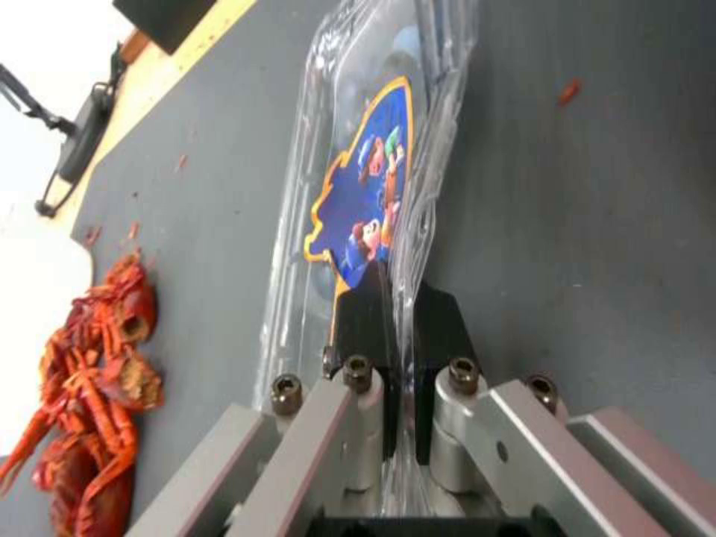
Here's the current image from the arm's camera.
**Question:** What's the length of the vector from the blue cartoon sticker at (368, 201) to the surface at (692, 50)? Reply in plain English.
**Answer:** Between the blue cartoon sticker at (368, 201) and the surface at (692, 50), the distance is 0.119 m.

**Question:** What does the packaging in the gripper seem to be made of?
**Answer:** It seems to be made of clear plastic.

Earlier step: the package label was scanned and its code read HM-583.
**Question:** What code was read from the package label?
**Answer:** HM-583

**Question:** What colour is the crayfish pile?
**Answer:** Orange-red

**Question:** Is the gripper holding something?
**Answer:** Yes, the gripper is holding something between its jaws.

